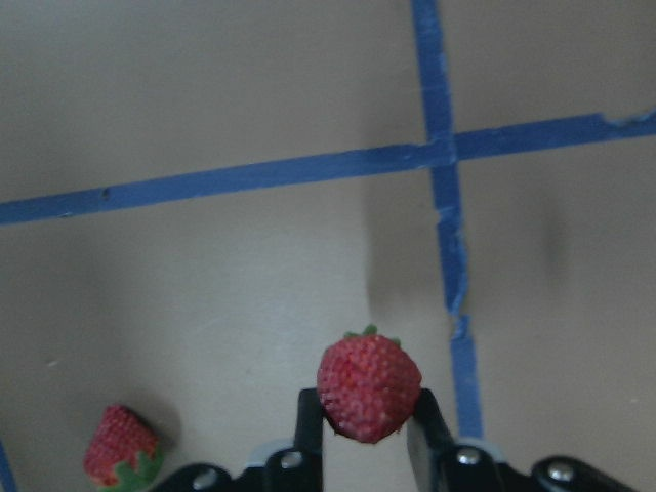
Question: Measured side to side, is the strawberry at <367, 379> larger than 2 cm?
Answer: yes

